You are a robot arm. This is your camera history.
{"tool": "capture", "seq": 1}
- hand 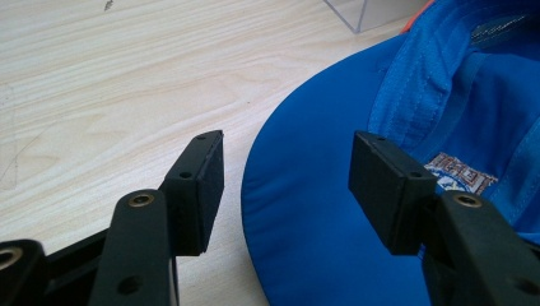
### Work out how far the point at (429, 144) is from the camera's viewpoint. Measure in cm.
Around 15 centimeters.

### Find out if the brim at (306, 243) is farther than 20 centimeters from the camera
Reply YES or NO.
NO.

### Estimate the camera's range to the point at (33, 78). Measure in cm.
Around 19 centimeters.

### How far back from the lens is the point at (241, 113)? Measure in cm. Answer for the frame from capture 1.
Around 17 centimeters.

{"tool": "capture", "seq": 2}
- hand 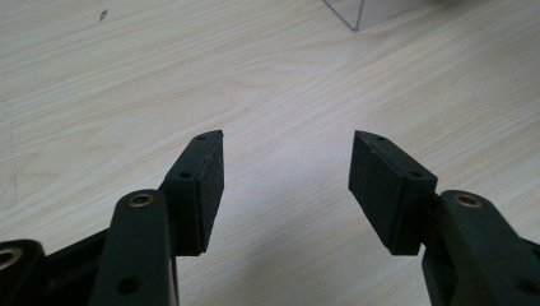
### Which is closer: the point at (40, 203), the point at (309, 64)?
The point at (40, 203).

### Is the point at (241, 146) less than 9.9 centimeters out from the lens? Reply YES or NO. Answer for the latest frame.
NO.

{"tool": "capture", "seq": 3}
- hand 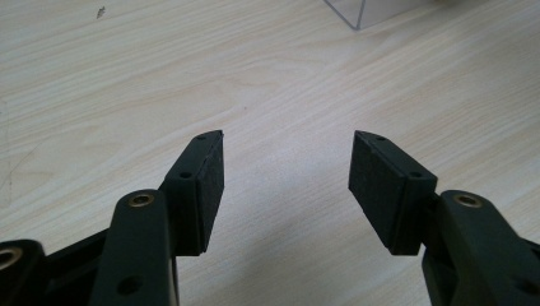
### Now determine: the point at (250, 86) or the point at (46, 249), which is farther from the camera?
The point at (250, 86).

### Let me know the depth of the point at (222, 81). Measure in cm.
Around 19 centimeters.

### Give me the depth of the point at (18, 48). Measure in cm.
Around 21 centimeters.

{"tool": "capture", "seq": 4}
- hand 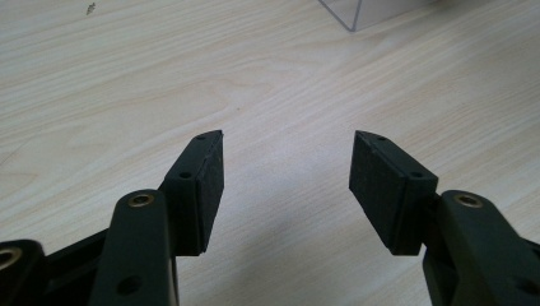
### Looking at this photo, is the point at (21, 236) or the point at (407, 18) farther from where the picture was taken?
The point at (407, 18).

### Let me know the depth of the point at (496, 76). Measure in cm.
Around 18 centimeters.

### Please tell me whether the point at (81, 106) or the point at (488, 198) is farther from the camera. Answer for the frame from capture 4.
The point at (81, 106).

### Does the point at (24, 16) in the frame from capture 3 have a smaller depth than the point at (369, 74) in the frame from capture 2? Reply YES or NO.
NO.

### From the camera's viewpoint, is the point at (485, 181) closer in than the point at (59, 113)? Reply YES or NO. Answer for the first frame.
YES.

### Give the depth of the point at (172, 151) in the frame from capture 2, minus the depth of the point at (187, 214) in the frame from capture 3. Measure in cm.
9 centimeters.

